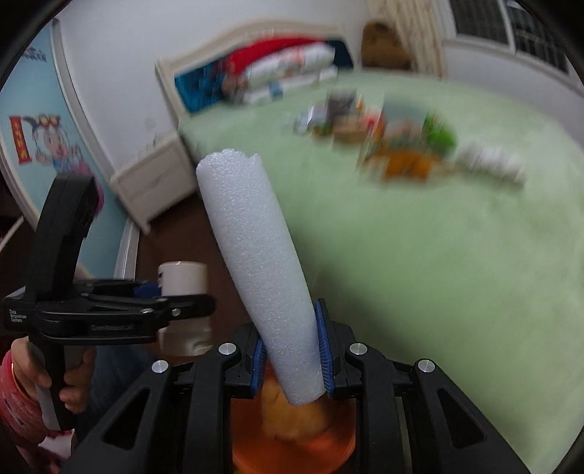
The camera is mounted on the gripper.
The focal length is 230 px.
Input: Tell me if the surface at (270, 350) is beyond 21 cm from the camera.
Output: no
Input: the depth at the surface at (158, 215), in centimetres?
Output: approx. 146.1 cm
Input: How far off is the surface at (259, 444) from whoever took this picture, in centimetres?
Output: approx. 33.4 cm
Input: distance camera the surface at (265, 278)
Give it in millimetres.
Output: approx. 87 mm
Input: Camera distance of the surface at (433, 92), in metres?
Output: approx. 0.514 m
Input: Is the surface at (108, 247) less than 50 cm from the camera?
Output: no
